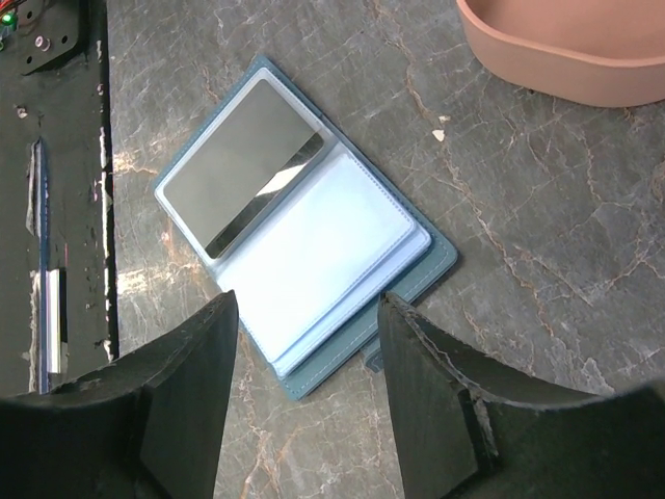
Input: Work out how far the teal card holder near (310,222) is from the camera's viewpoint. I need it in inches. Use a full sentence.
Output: The teal card holder near (310,222) has a depth from the camera of 8.5 in.
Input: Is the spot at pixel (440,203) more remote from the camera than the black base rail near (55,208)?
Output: No.
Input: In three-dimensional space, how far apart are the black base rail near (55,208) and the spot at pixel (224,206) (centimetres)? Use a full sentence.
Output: As the crow flies, the black base rail near (55,208) to the spot at pixel (224,206) is 15.6 cm.
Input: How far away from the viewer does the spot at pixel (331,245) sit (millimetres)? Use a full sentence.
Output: The spot at pixel (331,245) has a depth from the camera of 210 mm.
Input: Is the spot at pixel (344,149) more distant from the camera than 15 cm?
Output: Yes.
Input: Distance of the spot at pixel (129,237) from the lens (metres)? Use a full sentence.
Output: The z-distance from the camera to the spot at pixel (129,237) is 0.278 m.
